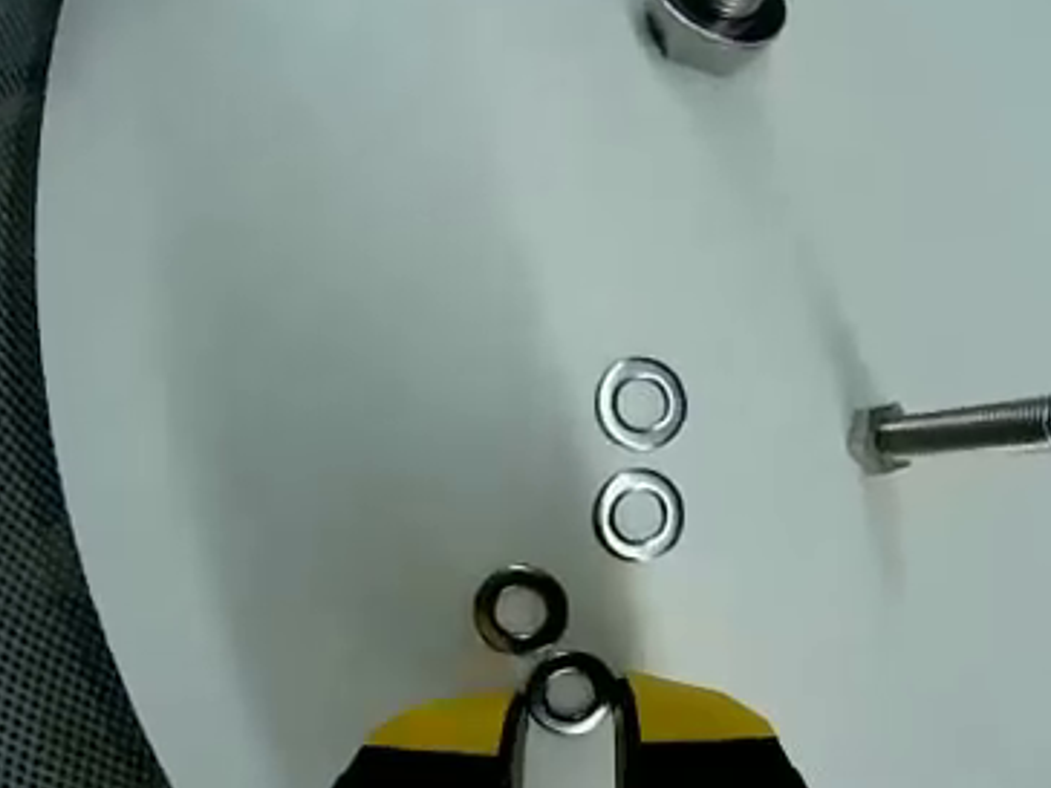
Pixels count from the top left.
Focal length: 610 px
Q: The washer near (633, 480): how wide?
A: Around 1.9 centimeters
